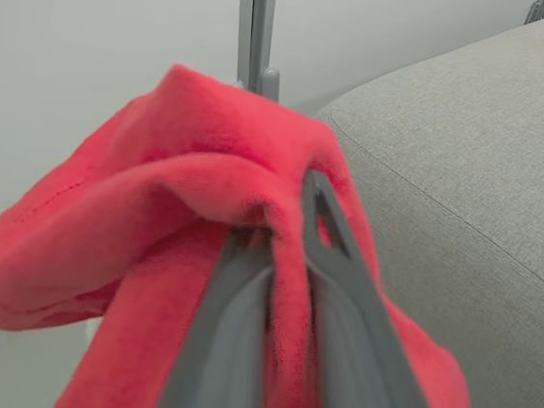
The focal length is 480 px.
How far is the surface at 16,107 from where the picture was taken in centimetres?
55.6 cm from the camera.
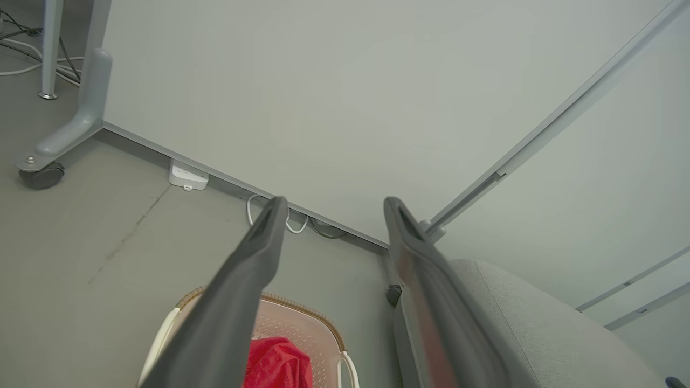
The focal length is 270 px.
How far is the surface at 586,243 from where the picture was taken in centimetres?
100.5 cm from the camera.
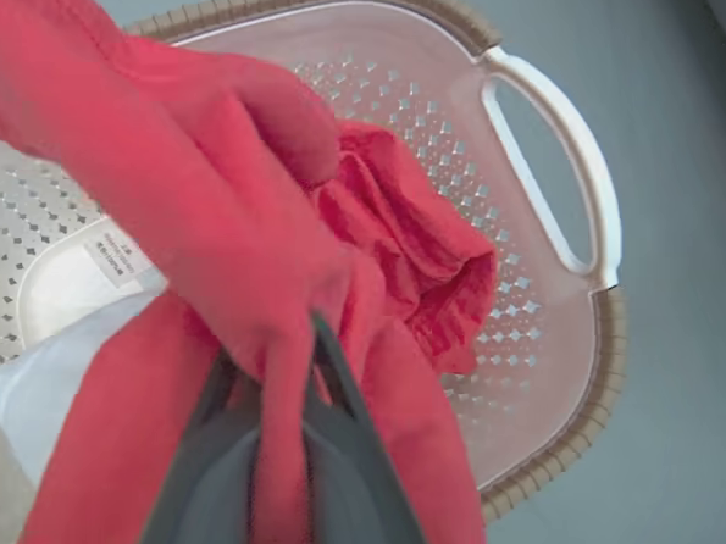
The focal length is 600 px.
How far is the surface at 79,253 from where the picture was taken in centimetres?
34.4 cm from the camera.
